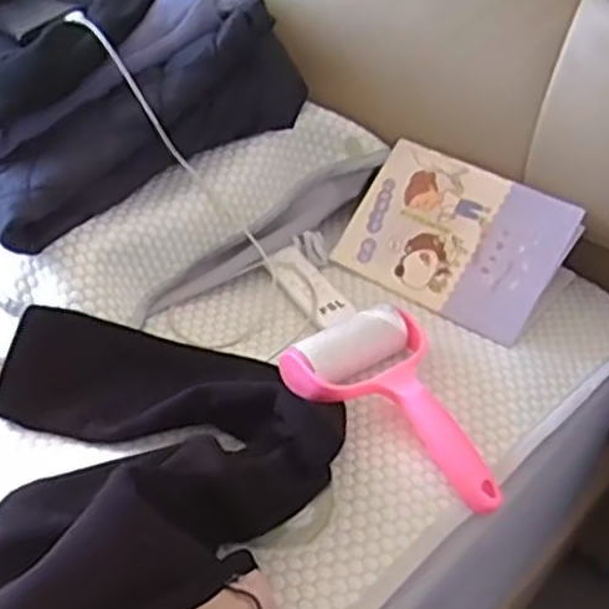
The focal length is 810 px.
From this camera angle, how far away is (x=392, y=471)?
0.596 metres

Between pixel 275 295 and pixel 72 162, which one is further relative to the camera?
pixel 275 295

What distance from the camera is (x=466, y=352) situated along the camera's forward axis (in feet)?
2.289

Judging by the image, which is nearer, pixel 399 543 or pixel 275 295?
pixel 399 543

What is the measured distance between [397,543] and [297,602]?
8.6cm

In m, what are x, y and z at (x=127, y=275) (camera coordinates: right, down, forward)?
(-0.151, -0.023, 0.710)

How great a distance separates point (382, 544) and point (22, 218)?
37.6 cm

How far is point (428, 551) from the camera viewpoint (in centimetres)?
56.2

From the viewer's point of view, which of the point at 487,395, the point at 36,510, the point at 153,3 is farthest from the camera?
the point at 153,3

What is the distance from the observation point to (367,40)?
0.843 m

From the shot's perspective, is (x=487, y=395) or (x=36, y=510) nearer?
(x=36, y=510)

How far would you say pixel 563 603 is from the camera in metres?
1.016

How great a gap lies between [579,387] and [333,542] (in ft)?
0.894

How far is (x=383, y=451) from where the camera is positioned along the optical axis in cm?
60.9

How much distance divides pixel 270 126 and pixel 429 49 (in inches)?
6.75

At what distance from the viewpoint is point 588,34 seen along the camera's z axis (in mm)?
684

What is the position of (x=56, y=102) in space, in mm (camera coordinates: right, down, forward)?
(-205, -166, 698)

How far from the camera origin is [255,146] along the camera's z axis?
2.542 feet

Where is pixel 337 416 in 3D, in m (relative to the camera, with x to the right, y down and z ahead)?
(0.026, 0.088, 0.625)

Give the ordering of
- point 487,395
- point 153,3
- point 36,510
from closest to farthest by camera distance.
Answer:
point 36,510
point 487,395
point 153,3

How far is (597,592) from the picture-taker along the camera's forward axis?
1.016 meters

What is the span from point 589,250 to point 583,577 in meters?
0.481

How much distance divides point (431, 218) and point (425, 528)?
0.319 meters
